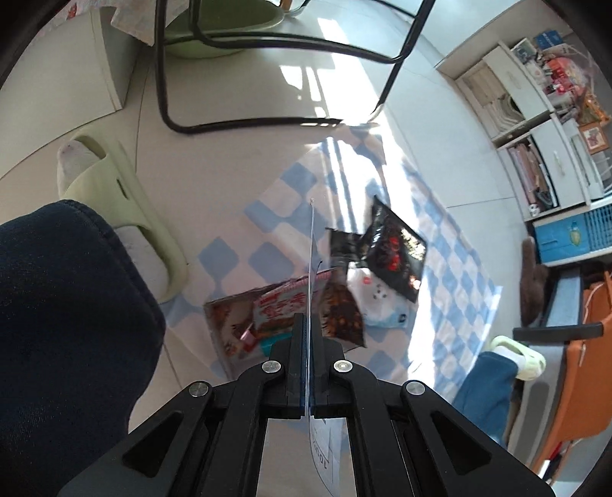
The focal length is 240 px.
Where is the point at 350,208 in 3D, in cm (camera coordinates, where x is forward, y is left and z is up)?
(37.5, -7.5, 8.3)

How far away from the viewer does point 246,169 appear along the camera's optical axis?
32.8cm

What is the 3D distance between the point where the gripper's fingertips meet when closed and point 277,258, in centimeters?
19.7

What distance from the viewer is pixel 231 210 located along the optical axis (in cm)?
31.1

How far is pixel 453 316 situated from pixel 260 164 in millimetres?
485

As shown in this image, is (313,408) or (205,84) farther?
(205,84)

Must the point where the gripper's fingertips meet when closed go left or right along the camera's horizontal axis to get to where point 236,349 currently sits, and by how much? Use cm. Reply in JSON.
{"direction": "left", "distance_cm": 8.6}

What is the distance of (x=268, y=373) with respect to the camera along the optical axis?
7.6 centimetres

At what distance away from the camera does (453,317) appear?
43.1cm

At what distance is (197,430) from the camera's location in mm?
48

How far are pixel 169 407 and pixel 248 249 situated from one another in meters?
0.266

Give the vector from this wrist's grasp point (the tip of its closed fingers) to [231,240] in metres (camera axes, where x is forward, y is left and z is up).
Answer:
(0.174, 0.097, 0.059)

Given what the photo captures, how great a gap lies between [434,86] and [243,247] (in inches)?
37.42

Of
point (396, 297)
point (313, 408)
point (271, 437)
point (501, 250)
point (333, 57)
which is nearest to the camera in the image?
point (313, 408)

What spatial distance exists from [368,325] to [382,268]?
9.1 centimetres

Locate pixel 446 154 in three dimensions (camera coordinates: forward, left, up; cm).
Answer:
(53.4, -40.2, 29.5)

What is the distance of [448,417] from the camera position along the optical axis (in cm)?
4.8

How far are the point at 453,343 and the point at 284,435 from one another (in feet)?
1.286

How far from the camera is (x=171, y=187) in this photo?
0.287 metres

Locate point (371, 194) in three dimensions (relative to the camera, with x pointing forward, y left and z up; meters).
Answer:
(0.395, -0.117, 0.113)

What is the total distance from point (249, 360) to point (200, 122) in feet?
1.210

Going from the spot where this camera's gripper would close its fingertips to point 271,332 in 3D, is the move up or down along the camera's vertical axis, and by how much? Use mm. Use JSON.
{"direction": "down", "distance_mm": 57}

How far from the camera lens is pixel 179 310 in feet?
0.878

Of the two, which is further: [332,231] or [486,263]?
[486,263]

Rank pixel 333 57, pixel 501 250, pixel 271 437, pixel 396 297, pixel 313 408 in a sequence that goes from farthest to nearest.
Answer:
pixel 501 250 > pixel 333 57 > pixel 396 297 > pixel 271 437 > pixel 313 408

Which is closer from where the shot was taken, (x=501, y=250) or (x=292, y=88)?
(x=292, y=88)

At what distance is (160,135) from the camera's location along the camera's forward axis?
28.9cm
